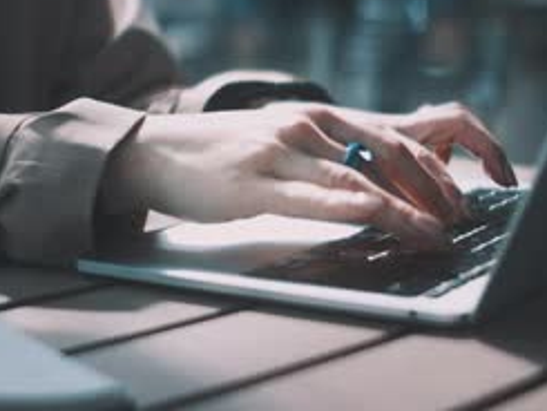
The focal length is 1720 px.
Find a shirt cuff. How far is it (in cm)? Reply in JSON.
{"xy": [56, 179], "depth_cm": 92.3}
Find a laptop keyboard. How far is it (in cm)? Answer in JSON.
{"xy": [405, 262], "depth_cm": 89.0}
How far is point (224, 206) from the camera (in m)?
0.917
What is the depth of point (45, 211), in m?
0.914
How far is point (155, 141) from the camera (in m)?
0.941
